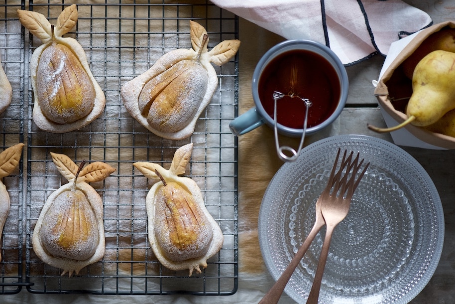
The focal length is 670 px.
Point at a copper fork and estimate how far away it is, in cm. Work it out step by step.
Location: (315, 228)
Endpoints: (271, 302), (351, 153)
Span in the image = sqrt((351 - 271)^2 + (302 - 153)^2) = 169 px
Real span ≈ 14.7 cm
Depth = focal length * real span / span in the image = 670 * 14.7 / 169 = 58.3 cm
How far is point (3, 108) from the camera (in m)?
0.62
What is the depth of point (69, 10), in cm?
61.8
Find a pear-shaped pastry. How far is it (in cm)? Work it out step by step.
Location: (178, 216)
Endpoints: (175, 151), (197, 272)
Span in the image = sqrt((197 - 175)^2 + (272 - 151)^2) = 123 px
Real span ≈ 11.2 cm
Depth = focal length * real span / span in the image = 670 * 11.2 / 123 = 61.0 cm
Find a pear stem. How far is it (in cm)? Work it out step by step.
Location: (392, 128)
Endpoints: (370, 129), (414, 119)
Span in the image = sqrt((414 - 370)^2 + (129 - 119)^2) = 45 px
Real span ≈ 3.7 cm
Depth = focal length * real span / span in the image = 670 * 3.7 / 45 = 55.1 cm
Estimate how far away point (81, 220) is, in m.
0.61
